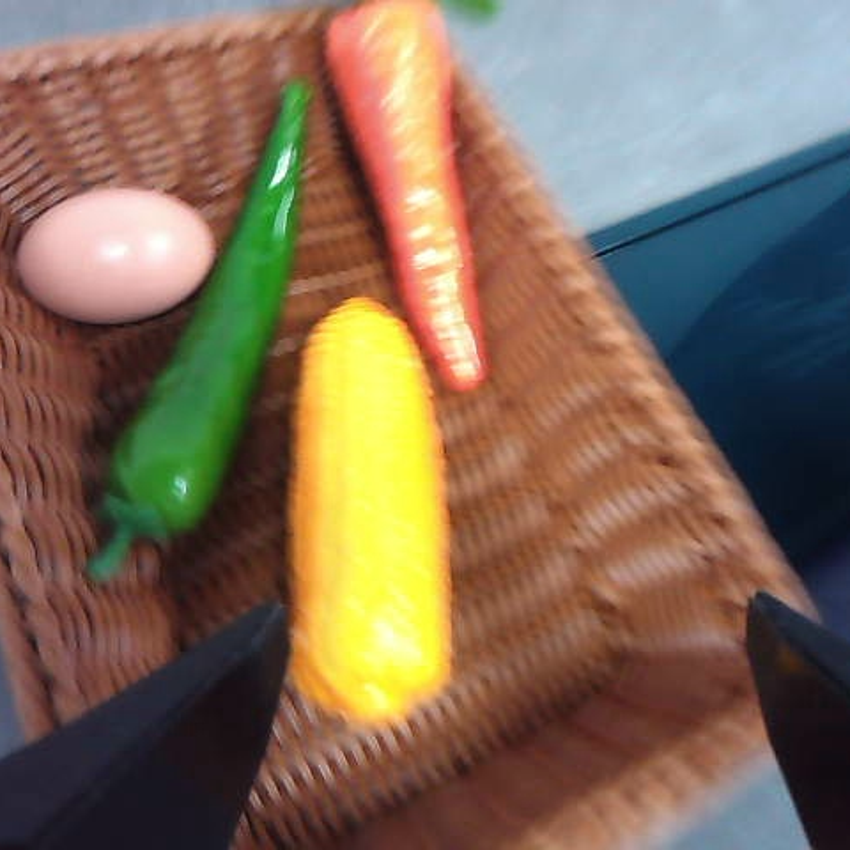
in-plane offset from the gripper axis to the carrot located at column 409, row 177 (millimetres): 40 left; 53 up
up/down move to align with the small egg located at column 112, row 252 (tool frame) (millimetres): 32 up
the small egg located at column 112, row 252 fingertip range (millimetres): 211
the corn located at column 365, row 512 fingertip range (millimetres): 117
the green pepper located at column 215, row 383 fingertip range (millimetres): 171
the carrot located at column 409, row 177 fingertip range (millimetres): 208
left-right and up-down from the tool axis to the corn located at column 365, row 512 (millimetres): 45 left; 33 down
